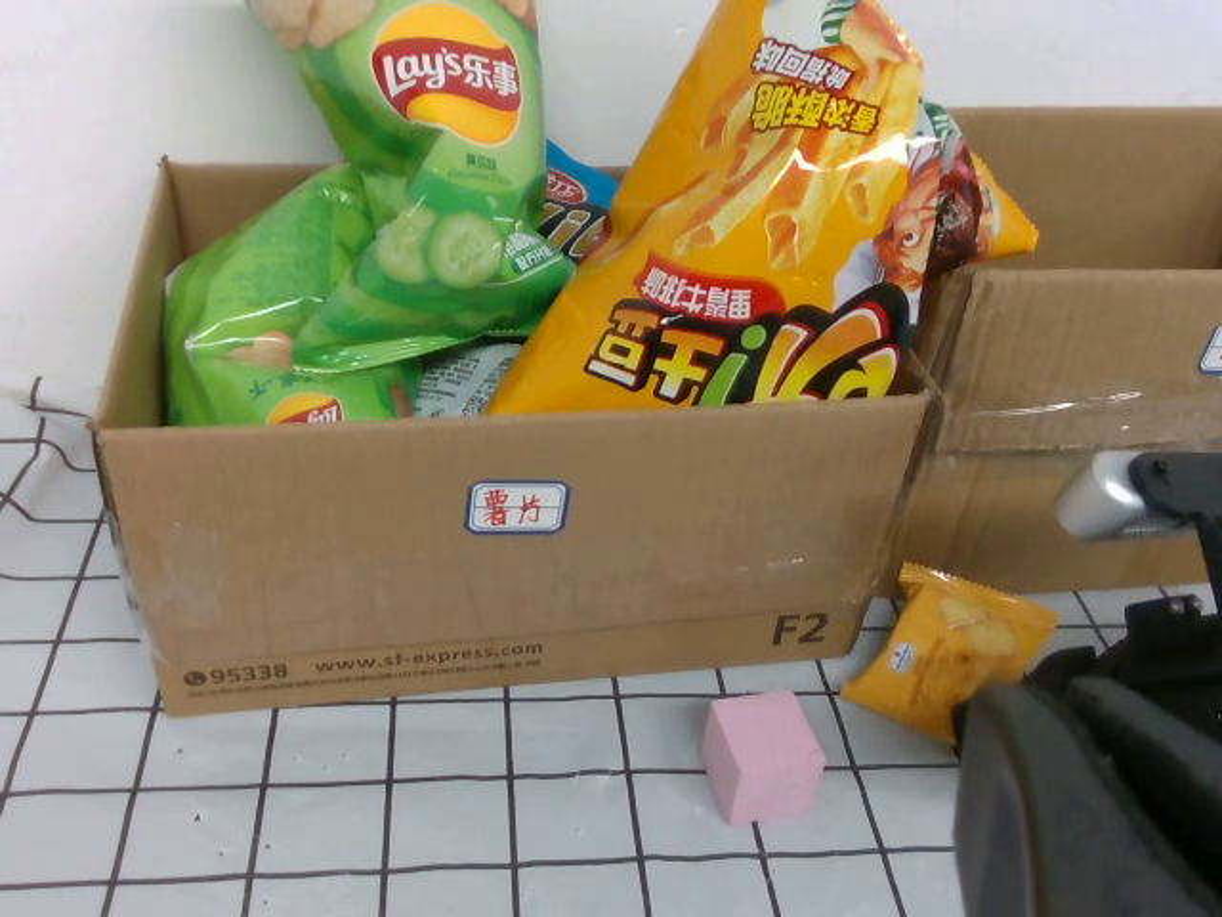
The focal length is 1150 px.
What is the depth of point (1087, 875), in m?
0.078
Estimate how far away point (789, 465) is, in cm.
49.1
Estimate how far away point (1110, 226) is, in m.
0.681
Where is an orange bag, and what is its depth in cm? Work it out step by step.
Pixel: (757, 272)
Edges: (628, 175), (911, 337)
Size in the image = sqrt((911 - 628)^2 + (337 - 175)^2) = 326 px
Actual size ≈ 13.6 cm
Distance = focal length * actual size / size in the image = 1150 * 13.6 / 326 = 48.0 cm
